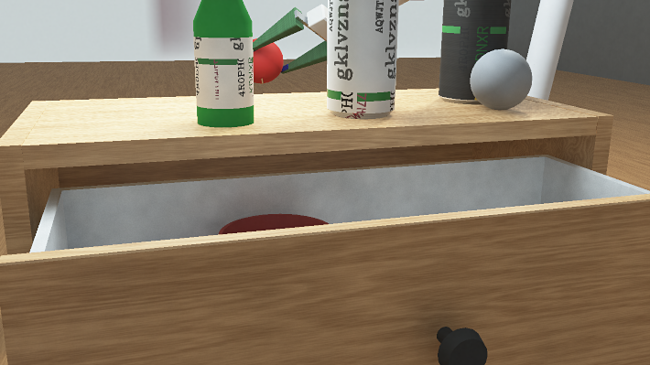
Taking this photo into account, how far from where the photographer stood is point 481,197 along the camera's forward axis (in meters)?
0.617

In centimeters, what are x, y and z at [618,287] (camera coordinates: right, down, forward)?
(18.6, 6.7, 40.8)

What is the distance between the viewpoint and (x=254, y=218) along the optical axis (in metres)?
0.541

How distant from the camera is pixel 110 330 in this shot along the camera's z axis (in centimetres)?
31.5

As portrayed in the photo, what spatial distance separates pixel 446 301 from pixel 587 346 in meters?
0.113

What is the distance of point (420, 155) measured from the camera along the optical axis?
0.775 metres

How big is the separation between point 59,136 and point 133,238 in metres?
0.103

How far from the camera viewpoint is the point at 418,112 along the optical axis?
59.5 cm

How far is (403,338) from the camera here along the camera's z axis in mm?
369

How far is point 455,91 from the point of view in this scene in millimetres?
642

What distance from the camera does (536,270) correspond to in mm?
385

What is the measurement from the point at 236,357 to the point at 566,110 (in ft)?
1.385

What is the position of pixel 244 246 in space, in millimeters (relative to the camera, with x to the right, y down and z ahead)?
(-40, 32, 325)

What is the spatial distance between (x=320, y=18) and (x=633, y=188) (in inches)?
24.29

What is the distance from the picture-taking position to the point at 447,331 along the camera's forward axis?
370mm

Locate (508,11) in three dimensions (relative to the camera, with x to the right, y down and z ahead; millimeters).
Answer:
(180, -168, 628)

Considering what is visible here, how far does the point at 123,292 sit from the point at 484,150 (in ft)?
1.795
